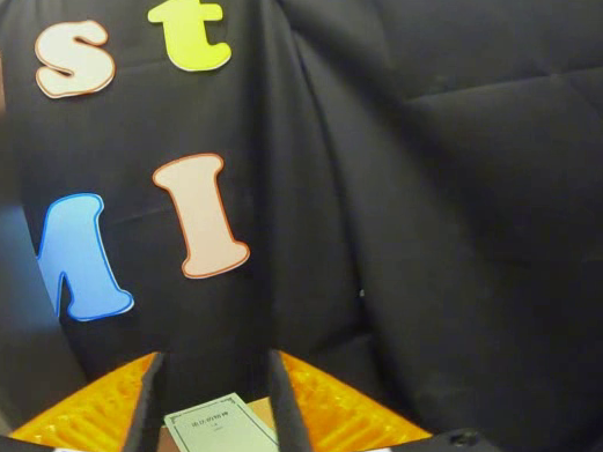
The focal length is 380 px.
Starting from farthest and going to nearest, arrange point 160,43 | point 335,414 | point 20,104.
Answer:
point 160,43 > point 20,104 > point 335,414

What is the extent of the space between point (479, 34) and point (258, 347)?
89.7 cm

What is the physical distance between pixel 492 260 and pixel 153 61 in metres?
0.877

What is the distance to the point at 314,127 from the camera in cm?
82.0

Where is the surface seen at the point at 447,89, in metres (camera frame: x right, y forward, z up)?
(0.298, 0.638, 0.288)

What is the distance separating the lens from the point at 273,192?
2.686ft

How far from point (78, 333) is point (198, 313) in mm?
261

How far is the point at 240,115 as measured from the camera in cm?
80.7

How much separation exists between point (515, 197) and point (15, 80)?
40.90 inches

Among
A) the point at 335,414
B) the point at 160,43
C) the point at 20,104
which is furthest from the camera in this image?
the point at 160,43

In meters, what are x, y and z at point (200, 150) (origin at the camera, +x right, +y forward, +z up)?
(-0.215, 0.764, 0.186)

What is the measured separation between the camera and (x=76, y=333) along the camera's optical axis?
1.987ft

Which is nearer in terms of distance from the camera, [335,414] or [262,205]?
[335,414]

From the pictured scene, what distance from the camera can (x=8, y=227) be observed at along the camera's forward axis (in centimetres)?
38.2

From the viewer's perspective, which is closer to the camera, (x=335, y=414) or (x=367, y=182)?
(x=335, y=414)

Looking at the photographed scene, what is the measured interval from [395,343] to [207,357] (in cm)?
43.1

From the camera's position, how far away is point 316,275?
0.839m

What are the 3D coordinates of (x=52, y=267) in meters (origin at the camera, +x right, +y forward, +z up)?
(-0.465, 0.581, -0.099)

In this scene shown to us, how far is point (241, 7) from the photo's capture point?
0.829 m

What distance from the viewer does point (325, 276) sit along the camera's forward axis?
84.0 centimetres

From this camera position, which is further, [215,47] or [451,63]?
[215,47]

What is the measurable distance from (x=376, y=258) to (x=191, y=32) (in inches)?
29.64

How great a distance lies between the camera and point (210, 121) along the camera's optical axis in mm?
776
